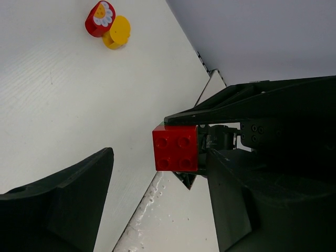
fingertips → the red brick at (176, 148)	1.3 centimeters
